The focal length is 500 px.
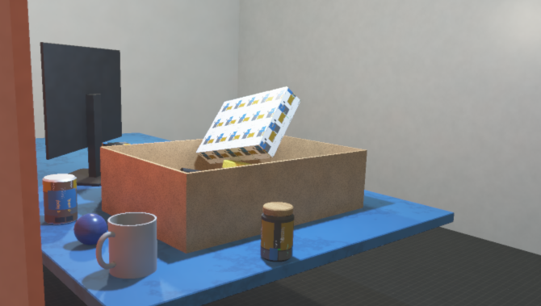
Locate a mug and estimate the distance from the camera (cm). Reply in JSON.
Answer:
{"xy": [130, 245], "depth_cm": 90.6}

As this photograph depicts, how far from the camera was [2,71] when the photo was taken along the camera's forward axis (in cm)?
66.7

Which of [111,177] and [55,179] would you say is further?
[111,177]

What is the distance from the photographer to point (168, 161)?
1.45 meters

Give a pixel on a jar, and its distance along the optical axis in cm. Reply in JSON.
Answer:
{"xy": [277, 232], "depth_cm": 99.8}

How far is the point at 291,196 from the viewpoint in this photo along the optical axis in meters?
1.24

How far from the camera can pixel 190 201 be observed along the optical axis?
3.403ft

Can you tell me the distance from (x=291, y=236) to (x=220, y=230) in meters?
0.17

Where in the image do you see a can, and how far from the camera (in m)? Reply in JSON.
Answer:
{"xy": [60, 199], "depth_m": 1.197}

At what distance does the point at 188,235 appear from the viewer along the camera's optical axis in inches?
41.14

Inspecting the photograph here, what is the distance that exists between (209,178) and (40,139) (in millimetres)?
1776

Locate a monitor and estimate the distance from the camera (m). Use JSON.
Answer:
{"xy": [81, 102], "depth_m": 1.613}

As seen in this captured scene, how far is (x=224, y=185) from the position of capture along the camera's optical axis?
1.09m

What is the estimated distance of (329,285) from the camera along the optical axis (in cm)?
237.6

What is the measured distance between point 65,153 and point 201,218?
0.67m

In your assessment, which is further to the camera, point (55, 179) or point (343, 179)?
point (343, 179)

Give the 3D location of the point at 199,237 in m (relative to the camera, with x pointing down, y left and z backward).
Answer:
(0.180, 0.151, -1.064)

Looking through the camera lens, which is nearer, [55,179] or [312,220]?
[55,179]

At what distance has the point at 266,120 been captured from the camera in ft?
4.32

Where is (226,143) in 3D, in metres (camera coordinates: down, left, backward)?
(-0.026, 0.121, -1.388)

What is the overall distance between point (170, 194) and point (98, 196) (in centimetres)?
50.1
